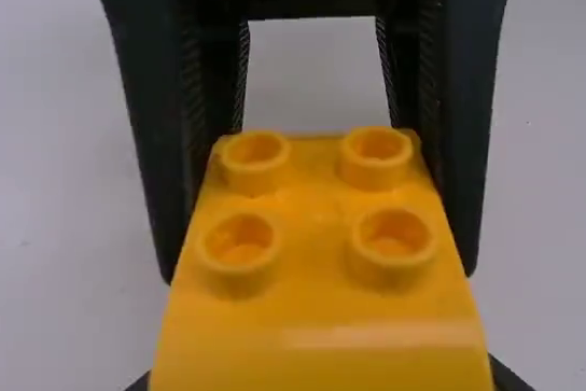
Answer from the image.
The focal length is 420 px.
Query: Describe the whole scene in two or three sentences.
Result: A yellow-orange toy brick with four hollow round studs on top fills the lower middle of the view, close to the camera. Black gripper fingers extend down on either side of it. The background is a plain, pale grey surface.
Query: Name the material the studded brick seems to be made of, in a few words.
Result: Smooth, hard plastic
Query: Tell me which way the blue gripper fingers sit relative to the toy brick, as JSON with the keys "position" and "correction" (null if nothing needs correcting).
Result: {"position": "on the left and right sides of the brick", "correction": "The gripper fingers are black, not blue."}
Query: Is the studded yellow block at (319, 386) inside 0.074 m of the manipulator's finger tips?
Result: Yes
